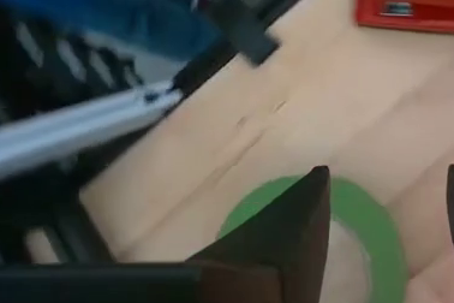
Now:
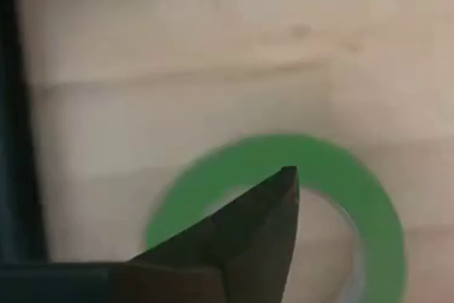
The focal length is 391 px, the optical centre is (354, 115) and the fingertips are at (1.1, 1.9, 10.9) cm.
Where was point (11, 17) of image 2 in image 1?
[88, 222]
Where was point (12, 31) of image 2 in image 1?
[93, 234]
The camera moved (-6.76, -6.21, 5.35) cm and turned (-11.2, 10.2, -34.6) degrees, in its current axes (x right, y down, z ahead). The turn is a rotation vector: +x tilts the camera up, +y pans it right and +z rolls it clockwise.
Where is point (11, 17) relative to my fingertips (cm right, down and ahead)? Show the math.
In image 1: (88, 222)
Lens distortion: small
Without the rotation = (88, 222) rotated by (11.2, -10.2, 34.6) degrees = (-22, -61)
Parallax in y = -61 - 17 = -78 px
Pixels from centre = -61 - 115 = -176 px
Depth = (focal length × move down - pixels from centre × move ahead) / parallax = (391 × (-6.21) - (-176) × 5.35) / (-78) = (-2428.11 - (-941.6)) / (-78) = -1486.51 / (-78) = 19.1 cm
Right of the camera ≈ -17.0 cm
Down from the camera ≈ -4.9 cm
Offset = (right, down, depth) - fingertips = (-17.0, -4.9, 19.1) - (1.1, 1.9, 10.9) = (-18.1, -6.8, 8.2) cm
Between the fingers? no
